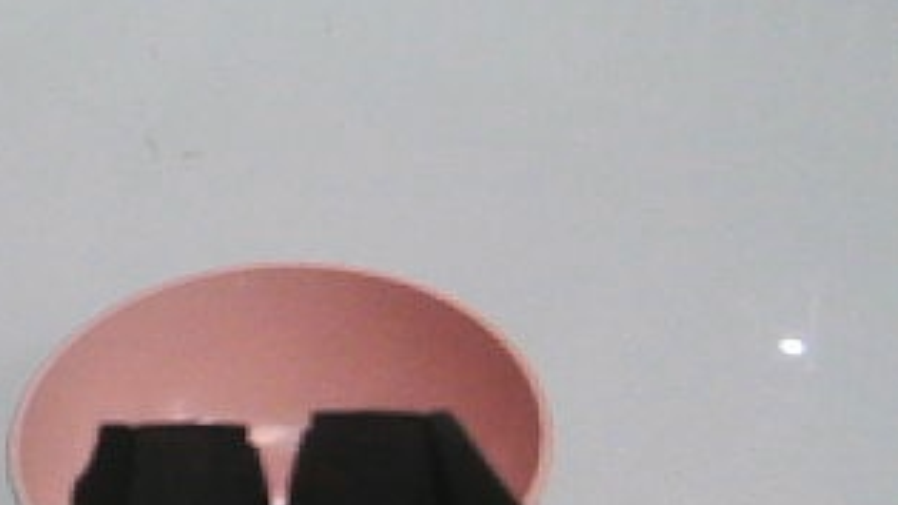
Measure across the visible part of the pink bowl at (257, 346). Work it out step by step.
True span ≈ 13.0 cm
Edges: (19, 416), (528, 371)
Span in the image = √((528 − 19)² + (416 − 371)²) = 511 px
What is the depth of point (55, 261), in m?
0.521
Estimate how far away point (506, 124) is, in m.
0.598
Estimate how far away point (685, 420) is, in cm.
42.8
